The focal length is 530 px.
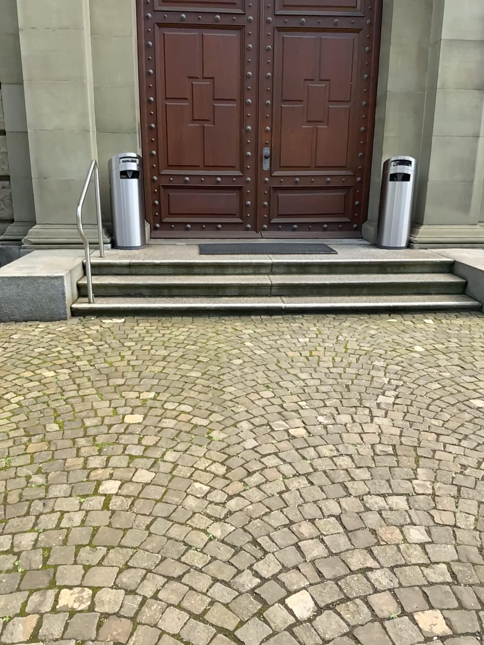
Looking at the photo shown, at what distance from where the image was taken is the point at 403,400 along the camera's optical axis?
309 cm

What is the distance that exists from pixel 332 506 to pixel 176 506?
64cm

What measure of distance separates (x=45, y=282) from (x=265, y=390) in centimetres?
245

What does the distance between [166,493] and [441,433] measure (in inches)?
55.8

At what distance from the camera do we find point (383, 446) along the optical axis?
2629mm

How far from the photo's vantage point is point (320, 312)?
4727mm

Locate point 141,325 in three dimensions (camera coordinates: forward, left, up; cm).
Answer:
(450, 84, -8)

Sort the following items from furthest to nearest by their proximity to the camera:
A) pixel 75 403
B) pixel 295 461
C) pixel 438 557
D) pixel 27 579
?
pixel 75 403 > pixel 295 461 > pixel 438 557 > pixel 27 579

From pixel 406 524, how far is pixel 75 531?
1.28m

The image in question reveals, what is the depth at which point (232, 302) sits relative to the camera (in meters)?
4.79

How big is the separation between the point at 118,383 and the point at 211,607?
1831mm

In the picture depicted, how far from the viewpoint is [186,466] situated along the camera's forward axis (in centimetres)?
247

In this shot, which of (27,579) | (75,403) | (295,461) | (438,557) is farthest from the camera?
(75,403)

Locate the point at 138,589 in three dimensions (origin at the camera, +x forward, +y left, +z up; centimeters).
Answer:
(177, 34, -91)

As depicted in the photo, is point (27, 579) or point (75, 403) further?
point (75, 403)

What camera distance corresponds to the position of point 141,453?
2.56 m

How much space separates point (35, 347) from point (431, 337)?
2.96 metres

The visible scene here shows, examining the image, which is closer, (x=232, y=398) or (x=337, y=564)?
(x=337, y=564)

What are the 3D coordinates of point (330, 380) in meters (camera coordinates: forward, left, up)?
(3.39, -0.57, -0.41)

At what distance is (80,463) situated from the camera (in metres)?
2.47

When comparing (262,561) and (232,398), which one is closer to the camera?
(262,561)

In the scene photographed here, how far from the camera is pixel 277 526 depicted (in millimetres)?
2070

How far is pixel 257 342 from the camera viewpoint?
406 cm
